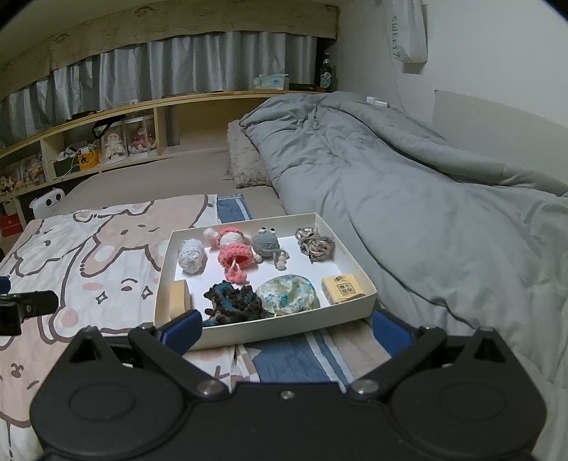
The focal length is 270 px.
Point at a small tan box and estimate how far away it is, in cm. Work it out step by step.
Pixel: (340, 288)
Endpoints: (323, 292), (357, 283)
Size in the image = sqrt((357 - 323)**2 + (292 - 283)**2) = 35 px
True size ~ 5.6 cm
Depth = focal length * true size / size in the image = 270 * 5.6 / 35 = 43.2 cm
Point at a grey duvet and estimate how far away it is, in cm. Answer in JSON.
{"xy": [458, 237], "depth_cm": 33.7}
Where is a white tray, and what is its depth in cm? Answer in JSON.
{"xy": [257, 330], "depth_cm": 33.1}
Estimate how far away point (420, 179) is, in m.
0.51
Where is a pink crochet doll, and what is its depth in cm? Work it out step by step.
Pixel: (235, 255)
Endpoints: (218, 260), (249, 244)
Size in the image = sqrt((249 - 218)**2 + (260 - 244)**2) = 35 px
True size ~ 6.3 cm
Depth = focal length * true size / size in the image = 270 * 6.3 / 35 = 48.6 cm
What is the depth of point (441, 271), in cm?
30.7
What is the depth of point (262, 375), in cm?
30.0
